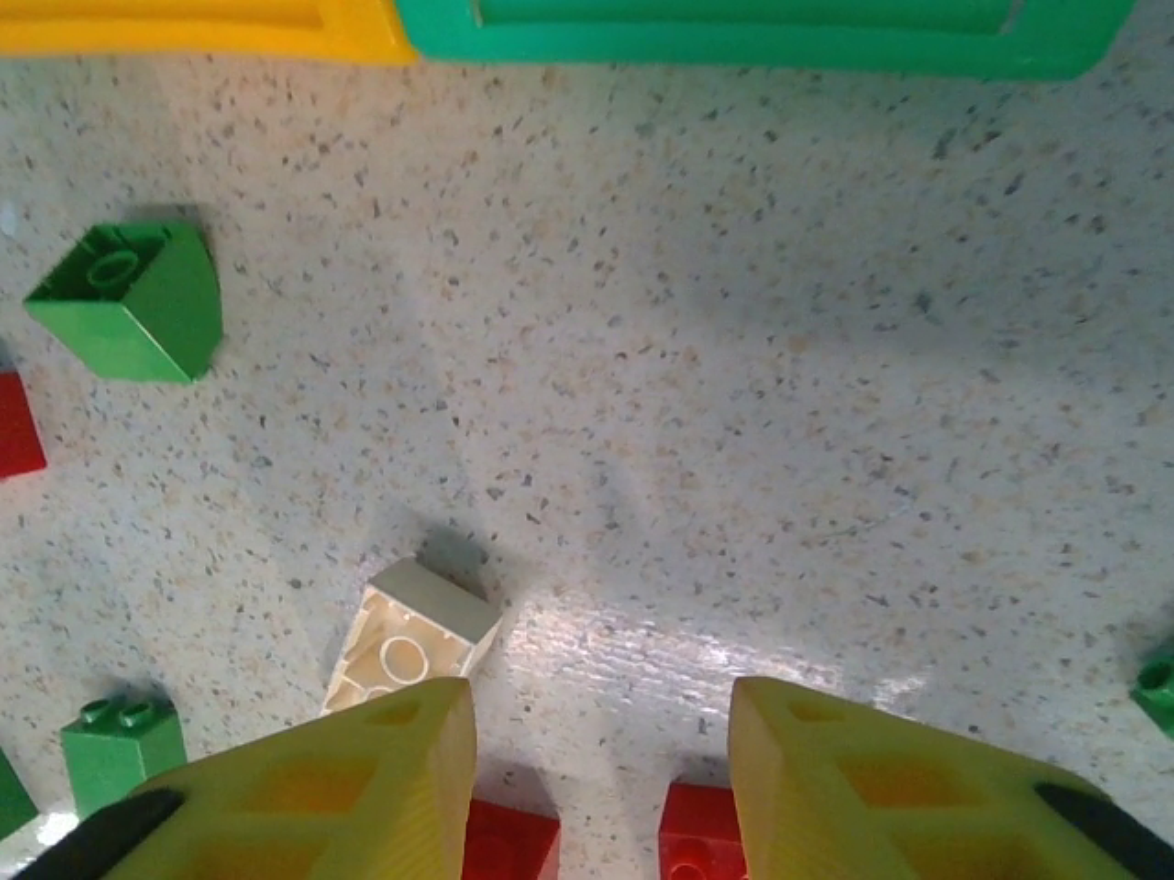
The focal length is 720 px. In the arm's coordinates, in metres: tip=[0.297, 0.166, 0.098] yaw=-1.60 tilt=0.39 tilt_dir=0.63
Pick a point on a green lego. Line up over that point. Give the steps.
Green lego: at (129, 301)
Spot straight below the gripper: (685, 536)
Gap right in the image ≈ -0.130 m
Gap up in the image ≈ 0.058 m
Image right, in the arm's axes = (cos(yaw), sin(yaw)) = (cos(-1.60), sin(-1.60)) = (-0.029, -1.000)
Image up, in the arm's axes = (-sin(yaw), cos(yaw)) = (1.000, -0.029)
Move = gap right · image right + gap up · image up = -0.130 · (-0.029, -1.000) + 0.058 · (1.000, -0.029) = (0.062, 0.128) m
Goal = tip + move = (0.297, 0.166) + (0.062, 0.128) = (0.359, 0.294) m
Length of the move = √(0.062² + 0.128²) = 0.142 m
Lined up before the move (within 0.02 m)? 0.142 ≥ 0.02, so no
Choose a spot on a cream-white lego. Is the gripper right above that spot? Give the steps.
Cream-white lego: at (417, 627)
Spot straight below the gripper: (685, 536)
Gap right in the image ≈ -0.062 m
Gap up in the image ≈ -0.021 m
Image right, in the arm's axes = (cos(yaw), sin(yaw)) = (cos(-1.60), sin(-1.60)) = (-0.029, -1.000)
Image up, in the arm's axes = (-sin(yaw), cos(yaw)) = (1.000, -0.029)
Move = gap right · image right + gap up · image up = -0.062 · (-0.029, -1.000) + (-0.021) · (1.000, -0.029) = (-0.019, 0.063) m
Goal = tip + move = (0.297, 0.166) + (-0.019, 0.063) = (0.278, 0.229) m
Length of the move = √((-0.019)² + 0.063²) = 0.066 m
Lined up (within 0.02 m)? 0.066 ≥ 0.02, so no
